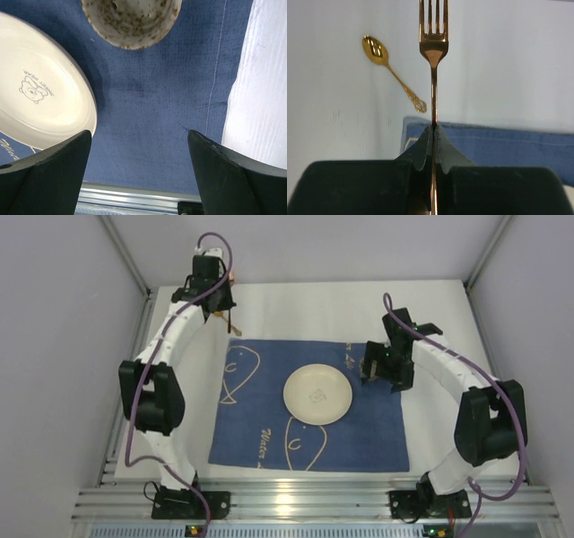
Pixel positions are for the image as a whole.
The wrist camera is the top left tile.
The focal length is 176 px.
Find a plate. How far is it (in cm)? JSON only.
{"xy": [40, 103], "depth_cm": 24.8}
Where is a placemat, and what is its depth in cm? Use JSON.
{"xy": [152, 103], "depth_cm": 20.9}
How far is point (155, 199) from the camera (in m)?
0.367
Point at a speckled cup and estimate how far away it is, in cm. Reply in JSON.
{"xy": [130, 22], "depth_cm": 16.0}
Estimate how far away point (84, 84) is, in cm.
18.5
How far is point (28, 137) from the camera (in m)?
0.278
